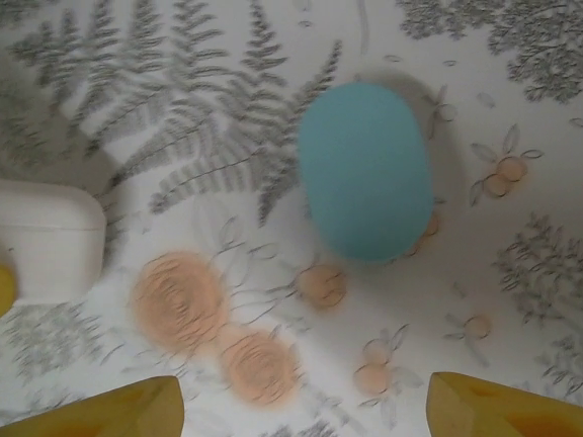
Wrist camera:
Lengthwise, the charging case comes in at around 6 centimetres.
The estimated width of the charging case is 4 centimetres.
